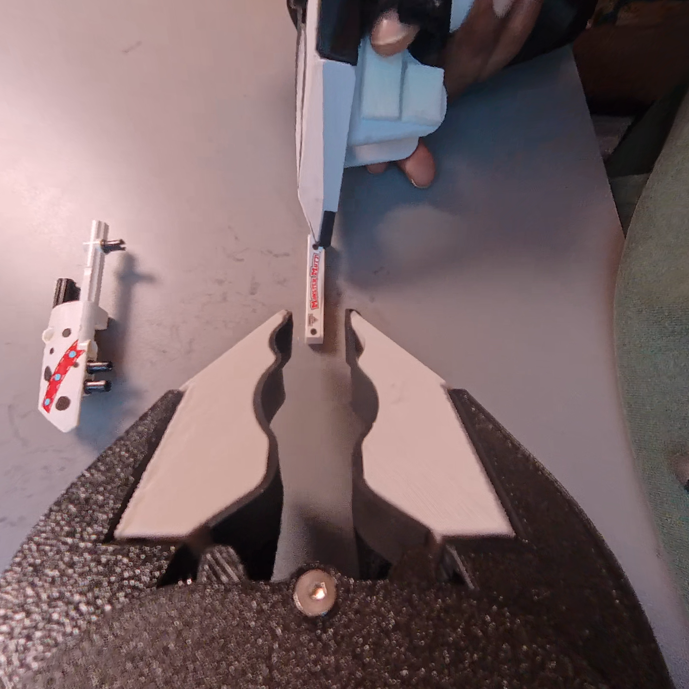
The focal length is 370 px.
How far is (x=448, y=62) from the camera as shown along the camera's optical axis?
0.189m

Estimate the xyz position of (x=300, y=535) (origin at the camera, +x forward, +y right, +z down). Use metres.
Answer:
(0.144, -0.018, 0.076)

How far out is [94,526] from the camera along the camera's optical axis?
0.200 feet

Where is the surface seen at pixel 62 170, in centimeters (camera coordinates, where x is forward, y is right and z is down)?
(19.0, -14.7, -9.0)

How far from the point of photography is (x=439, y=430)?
3.34 inches

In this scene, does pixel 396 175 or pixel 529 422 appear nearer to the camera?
pixel 529 422

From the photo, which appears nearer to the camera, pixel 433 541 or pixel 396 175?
pixel 433 541

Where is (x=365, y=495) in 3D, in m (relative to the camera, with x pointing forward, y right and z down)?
(0.073, 0.004, 0.030)

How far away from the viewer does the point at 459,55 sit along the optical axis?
0.609 feet

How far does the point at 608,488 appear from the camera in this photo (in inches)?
6.32

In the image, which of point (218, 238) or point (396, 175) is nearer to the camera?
point (218, 238)

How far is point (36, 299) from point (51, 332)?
0.028 metres

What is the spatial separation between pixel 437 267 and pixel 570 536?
0.144m

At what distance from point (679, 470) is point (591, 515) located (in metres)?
0.036

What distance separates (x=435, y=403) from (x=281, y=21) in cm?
26.6

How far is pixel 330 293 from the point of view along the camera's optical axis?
0.591ft

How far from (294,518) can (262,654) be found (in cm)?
10.7

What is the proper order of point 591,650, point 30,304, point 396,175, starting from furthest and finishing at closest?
point 396,175, point 30,304, point 591,650

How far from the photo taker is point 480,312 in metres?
0.183

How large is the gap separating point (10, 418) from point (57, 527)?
12.6 cm

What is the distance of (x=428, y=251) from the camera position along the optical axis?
0.192 meters

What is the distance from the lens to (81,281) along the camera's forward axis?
171 mm

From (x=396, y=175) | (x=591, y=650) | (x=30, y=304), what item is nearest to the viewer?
(x=591, y=650)
